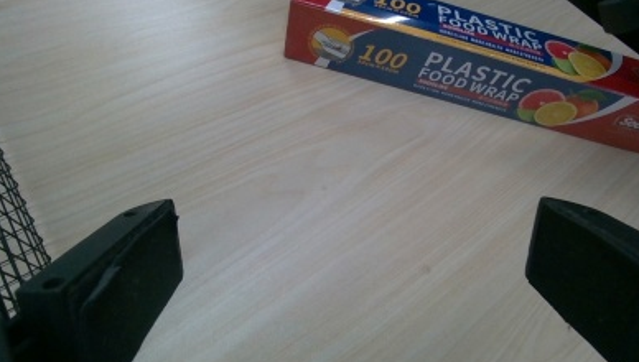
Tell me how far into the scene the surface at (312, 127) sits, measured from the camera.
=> 0.269 m.
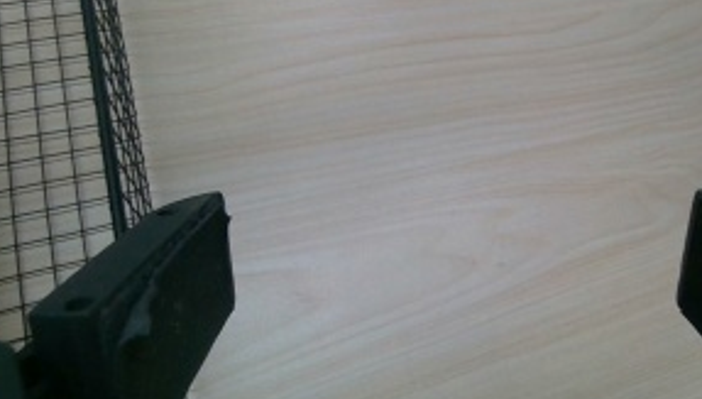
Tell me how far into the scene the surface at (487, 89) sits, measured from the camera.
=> 0.304 m.
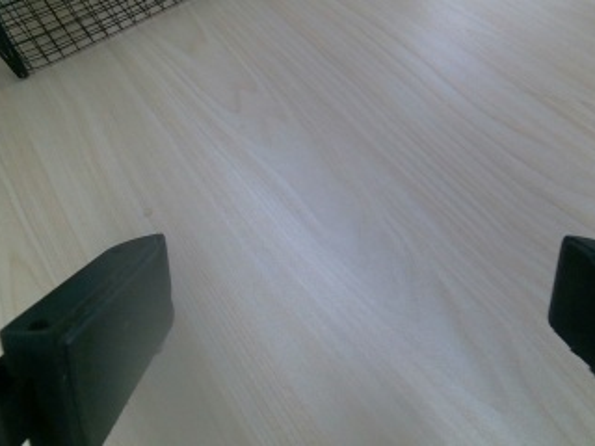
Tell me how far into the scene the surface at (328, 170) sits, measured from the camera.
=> 0.254 m.
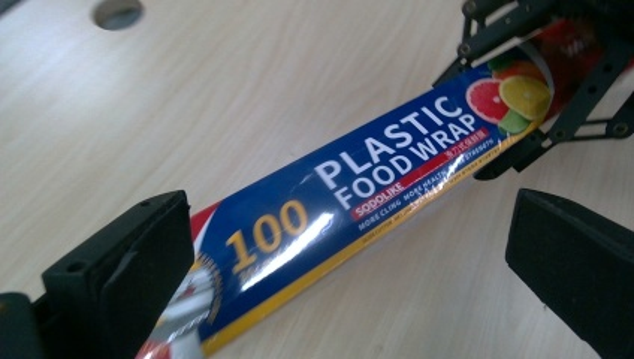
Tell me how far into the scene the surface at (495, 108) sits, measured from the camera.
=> 0.173 m.
